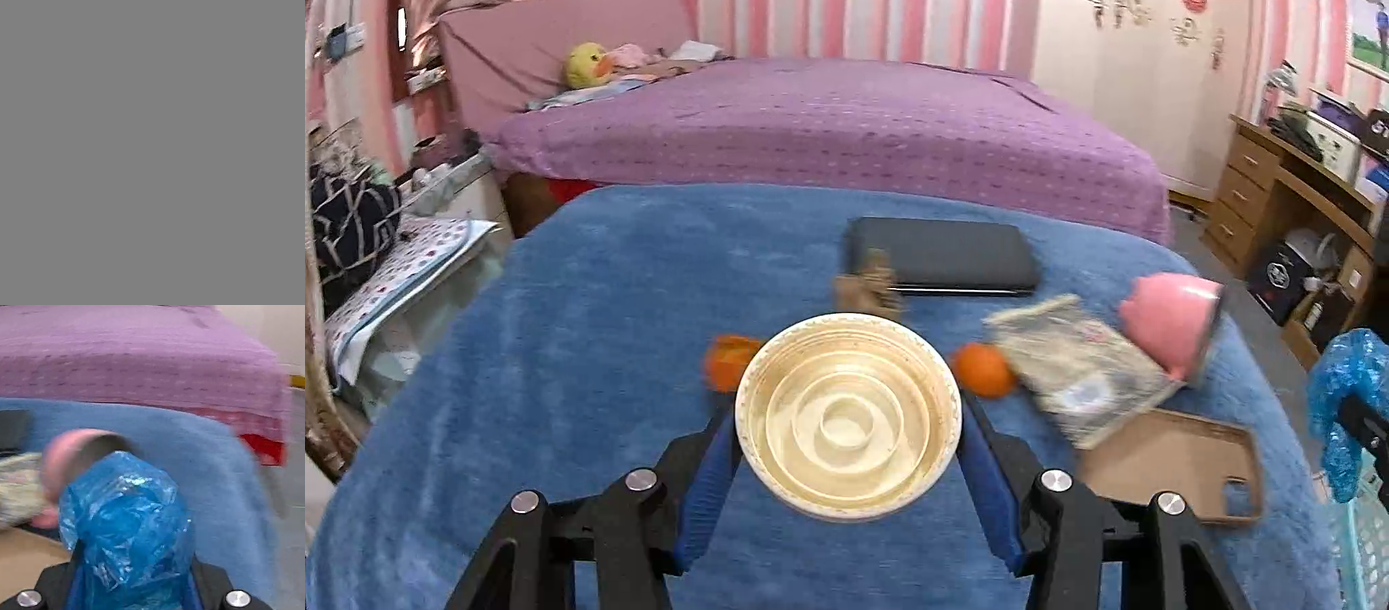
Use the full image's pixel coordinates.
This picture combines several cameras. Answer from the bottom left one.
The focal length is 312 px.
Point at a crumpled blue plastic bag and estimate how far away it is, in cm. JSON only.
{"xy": [126, 547], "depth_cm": 9.3}
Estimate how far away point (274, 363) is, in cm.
89.7
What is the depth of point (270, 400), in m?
0.917
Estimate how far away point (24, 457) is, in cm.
33.2
